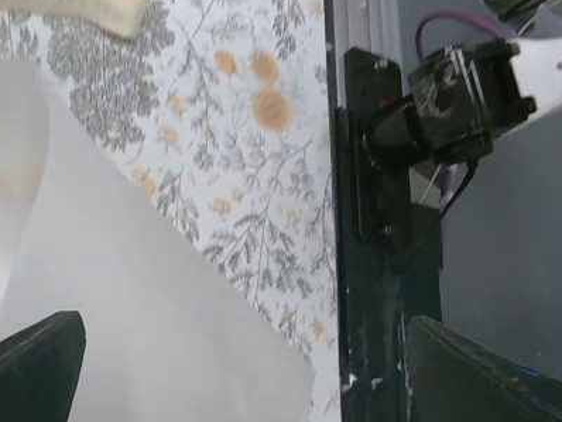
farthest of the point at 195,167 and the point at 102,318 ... The point at 195,167
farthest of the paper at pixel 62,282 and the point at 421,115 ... The point at 421,115
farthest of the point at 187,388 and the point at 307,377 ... The point at 307,377
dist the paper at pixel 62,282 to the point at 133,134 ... 4.9in
